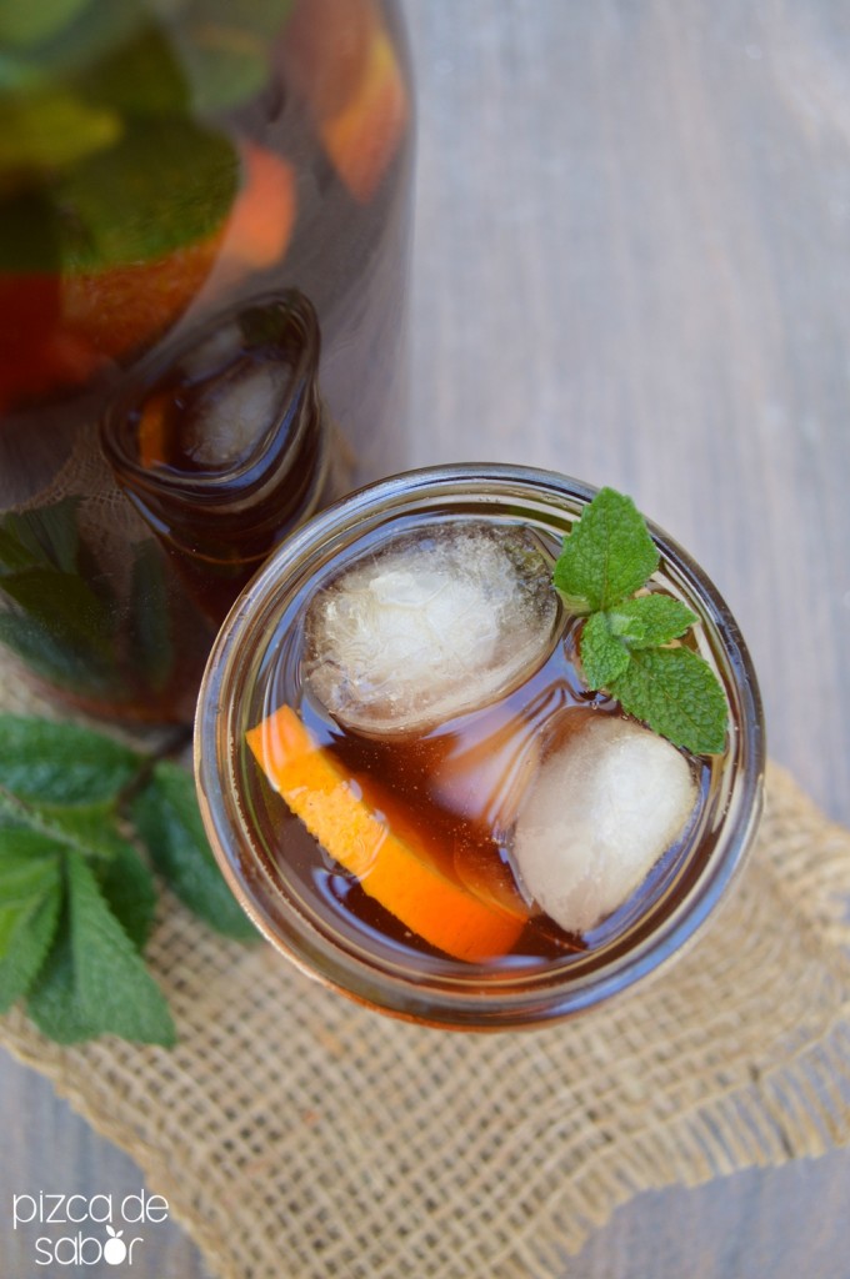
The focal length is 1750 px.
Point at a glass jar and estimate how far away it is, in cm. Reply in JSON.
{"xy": [325, 888], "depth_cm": 25.0}
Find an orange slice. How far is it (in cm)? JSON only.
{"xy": [379, 844], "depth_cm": 24.7}
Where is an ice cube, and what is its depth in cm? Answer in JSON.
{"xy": [430, 627], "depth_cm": 25.1}
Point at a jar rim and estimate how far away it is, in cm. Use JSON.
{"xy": [479, 984], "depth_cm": 24.6}
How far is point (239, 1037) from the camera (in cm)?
29.8
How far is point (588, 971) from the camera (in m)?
0.246
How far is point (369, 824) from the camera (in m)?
0.248
